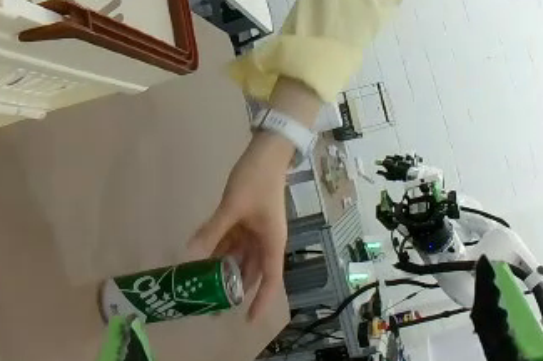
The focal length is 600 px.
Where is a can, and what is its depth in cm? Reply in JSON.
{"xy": [199, 286], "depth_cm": 52.9}
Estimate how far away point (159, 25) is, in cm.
37.9
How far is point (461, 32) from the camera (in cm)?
419.6
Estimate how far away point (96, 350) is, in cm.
53.1
